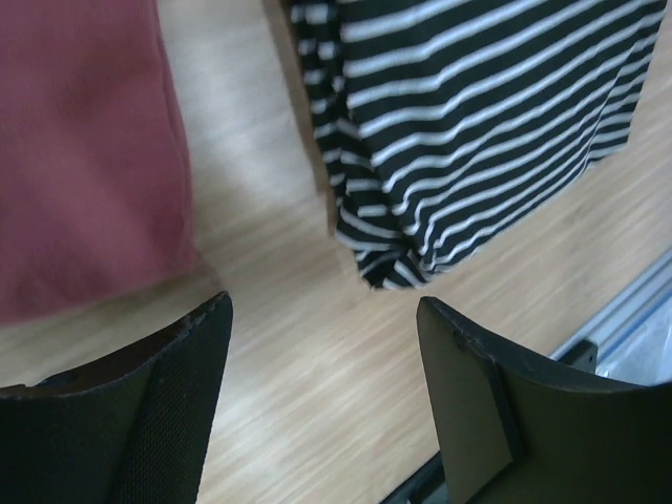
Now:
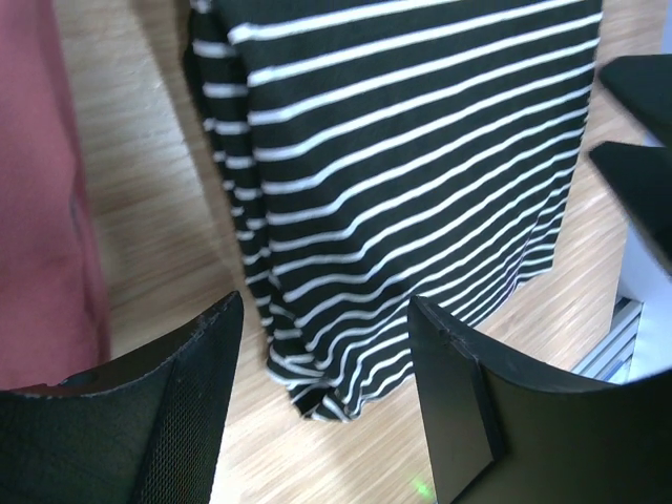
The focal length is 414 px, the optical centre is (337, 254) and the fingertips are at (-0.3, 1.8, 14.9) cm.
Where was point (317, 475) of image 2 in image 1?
[386, 355]
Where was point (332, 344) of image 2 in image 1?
[407, 191]
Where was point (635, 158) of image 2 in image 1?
out of view
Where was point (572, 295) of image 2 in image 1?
[643, 191]
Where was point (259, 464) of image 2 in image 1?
[330, 338]
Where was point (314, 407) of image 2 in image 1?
[385, 276]
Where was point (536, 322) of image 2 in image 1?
[602, 218]
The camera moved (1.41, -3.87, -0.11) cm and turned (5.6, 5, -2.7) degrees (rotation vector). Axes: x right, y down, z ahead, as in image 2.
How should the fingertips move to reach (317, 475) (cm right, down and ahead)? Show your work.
In image 1: (386, 355)
Lens distortion: small
With the camera's turn undone = (386, 355) rotated by (-5.6, -5, 2.7) degrees = (345, 400)
Disparity in y = 400 - 475 = -75 px
Pixels from centre = 400 - 254 = 146 px
Depth = (focal length * move down - pixels from centre * move ahead) / disparity = (414 * (-3.87) - 146 * (-0.11)) / (-75) = (-1602.18 - (-16.06)) / (-75) = -1586.12 / (-75) = 21.1 cm
Right of the camera = (x - centre x) * depth / focal length = (317 - 337) * 21.1 / 414 = -1.0 cm
Down from the camera = (y - centre y) * depth / focal length = (475 - 254) * 21.1 / 414 = 11.3 cm
Offset = (right, down, depth) - fingertips = (-1.0, 11.3, 21.1) - (-0.3, 1.8, 14.9) = (-0.7, 9.5, 6.2) cm
Is that point where the fingertips would close? no
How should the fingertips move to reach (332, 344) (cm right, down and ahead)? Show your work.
In image 1: (407, 191)
Lens distortion: small
With the camera's turn undone = (407, 191) rotated by (-5.6, -5, 2.7) degrees = (372, 235)
Disparity in y = 235 - 344 = -109 px
Pixels from centre = 235 - 254 = -19 px
Depth = (focal length * move down - pixels from centre * move ahead) / disparity = (414 * (-3.87) - (-19) * (-0.11)) / (-109) = (-1602.18 - 2.09) / (-109) = -1604.27 / (-109) = 14.7 cm
Right of the camera = (x - centre x) * depth / focal length = (332 - 337) * 14.7 / 414 = -0.2 cm
Down from the camera = (y - centre y) * depth / focal length = (344 - 254) * 14.7 / 414 = 3.2 cm
Offset = (right, down, depth) - fingertips = (-0.2, 3.2, 14.7) - (-0.3, 1.8, 14.9) = (0.1, 1.4, -0.2) cm
Is that point where the fingertips would close? yes
